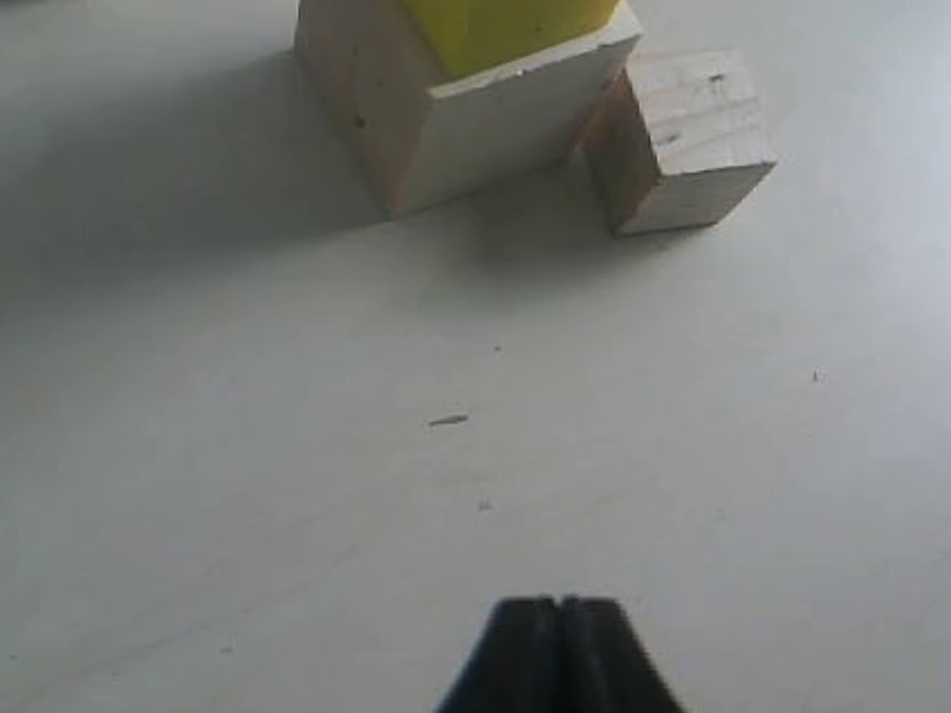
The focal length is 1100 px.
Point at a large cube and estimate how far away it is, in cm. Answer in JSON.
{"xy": [434, 135], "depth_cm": 35.4}
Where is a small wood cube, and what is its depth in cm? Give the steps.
Location: (678, 140)
Edges: (591, 164), (764, 116)
Size in pixels = sqrt((764 - 591)^2 + (164 - 116)^2) = 180 px
Actual size ≈ 6.7 cm
Depth = focal length * actual size / size in pixels = 1100 * 6.7 / 180 = 40.9 cm
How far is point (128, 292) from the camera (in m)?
0.36
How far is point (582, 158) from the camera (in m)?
0.43
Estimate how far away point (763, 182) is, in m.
0.46
